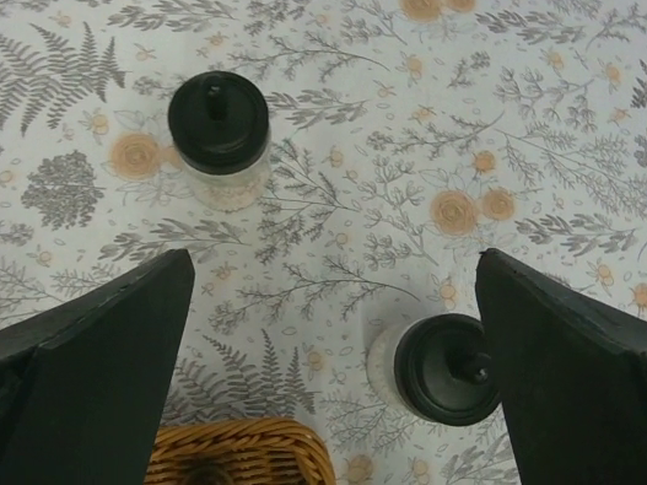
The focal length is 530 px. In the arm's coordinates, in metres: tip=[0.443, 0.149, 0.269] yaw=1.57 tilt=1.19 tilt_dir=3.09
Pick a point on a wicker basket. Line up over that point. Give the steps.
Wicker basket: pixel (269, 453)
Going straight down, the gripper lands at: (295, 328)
Gap right in the picture ~ -0.017 m
Gap up in the picture ~ -0.080 m
Picture right, in the arm's axes = (cos(yaw), sin(yaw)) = (cos(1.57), sin(1.57)) = (0.001, 1.000)
Picture up, in the arm's axes = (-sin(yaw), cos(yaw)) = (-1.000, 0.001)
Move = gap right * picture right + gap up * picture up = -0.017 * (0.001, 1.000) + (-0.080) * (-1.000, 0.001) = (0.080, -0.017) m
New position = tip + move = (0.443, 0.149) + (0.080, -0.017) = (0.523, 0.132) m
Distance to move = sqrt(0.080**2 + (-0.017)**2) = 0.082 m
Lined up before the move (within 0.02 m)? 0.082 >= 0.02, so no
